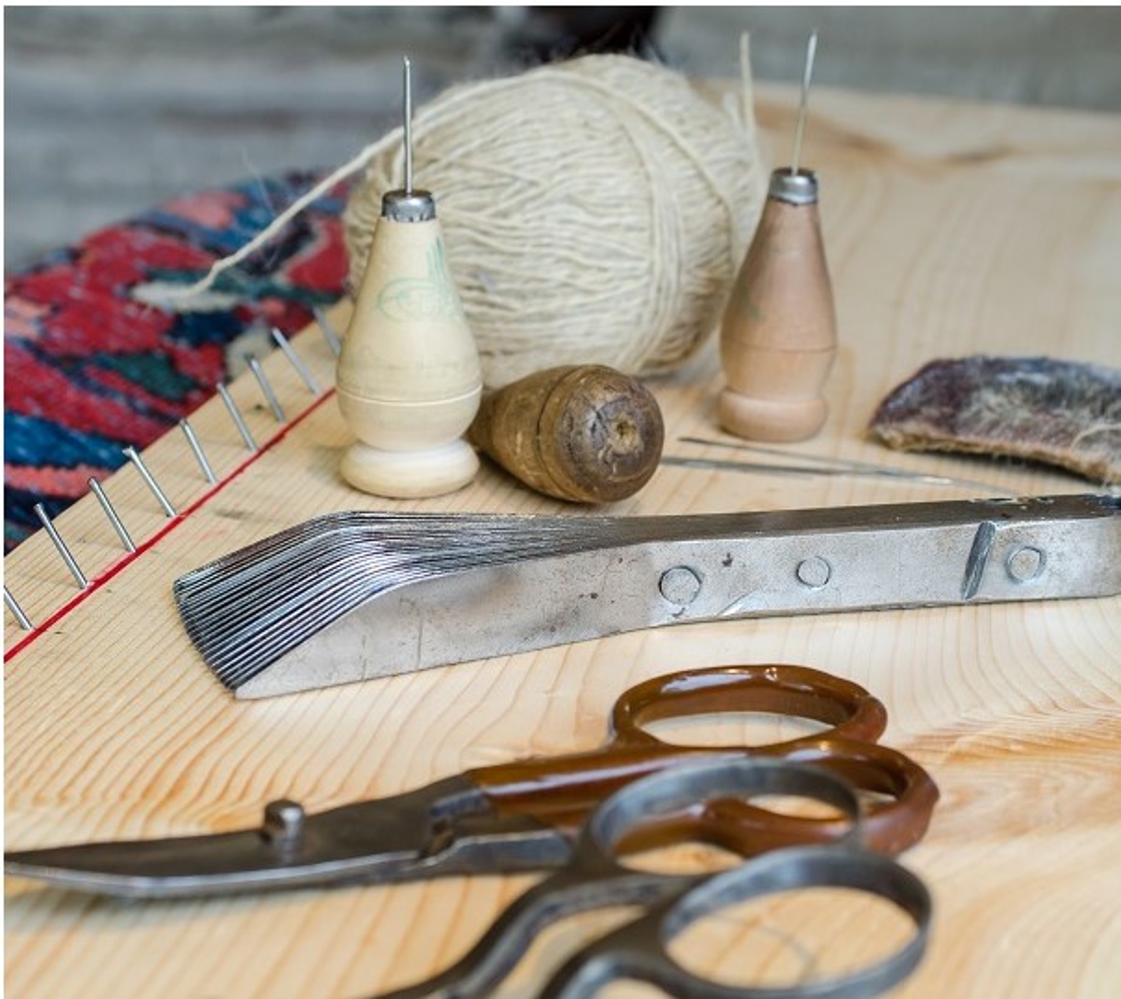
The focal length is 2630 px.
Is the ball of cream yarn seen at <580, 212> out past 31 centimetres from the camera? Yep.
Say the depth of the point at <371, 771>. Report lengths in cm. Looks like 59.5 centimetres.
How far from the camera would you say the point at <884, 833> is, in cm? The camera is 56.0 centimetres from the point at <884, 833>.
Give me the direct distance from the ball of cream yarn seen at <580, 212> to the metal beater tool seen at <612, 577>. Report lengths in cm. I'd say 16.4 centimetres.
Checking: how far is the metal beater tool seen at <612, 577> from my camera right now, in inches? 25.3 inches, roughly.
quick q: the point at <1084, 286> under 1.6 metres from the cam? Yep.
